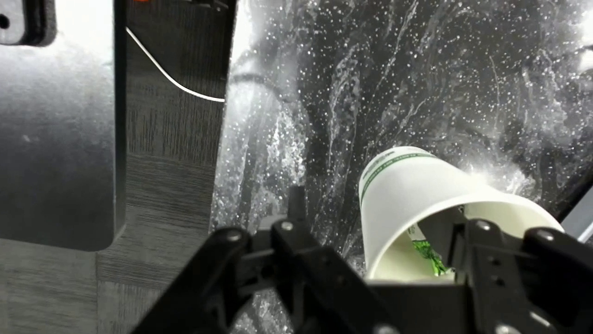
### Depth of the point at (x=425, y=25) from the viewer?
About 21.6 centimetres.

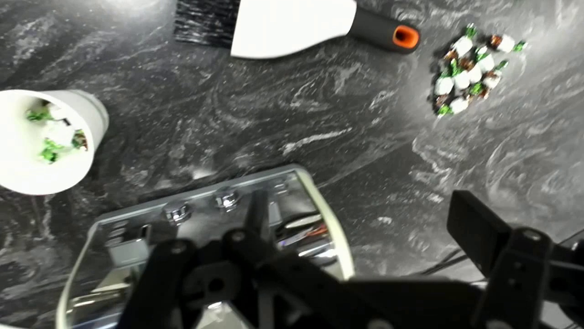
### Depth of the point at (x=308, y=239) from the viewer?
About 32.0 centimetres.

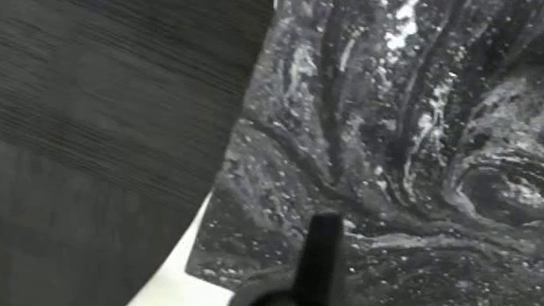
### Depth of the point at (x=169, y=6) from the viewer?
About 132.6 centimetres.

